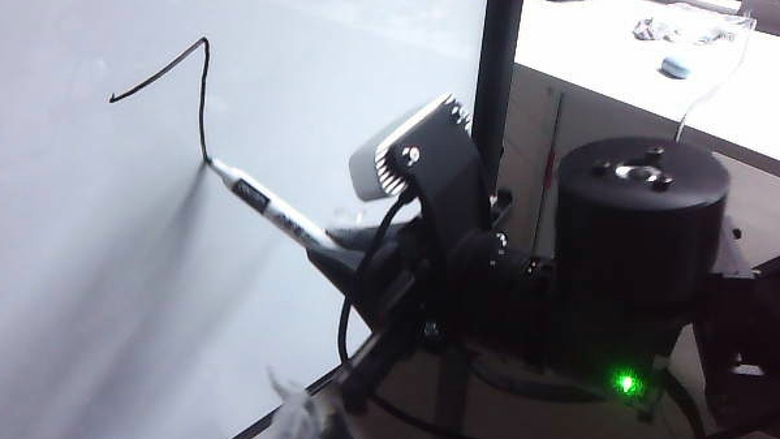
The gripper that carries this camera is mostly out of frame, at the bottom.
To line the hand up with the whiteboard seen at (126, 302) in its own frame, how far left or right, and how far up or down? left: 16.1 centimetres and down: 18.5 centimetres
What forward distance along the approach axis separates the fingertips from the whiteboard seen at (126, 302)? 24.9 centimetres
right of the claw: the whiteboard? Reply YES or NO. NO
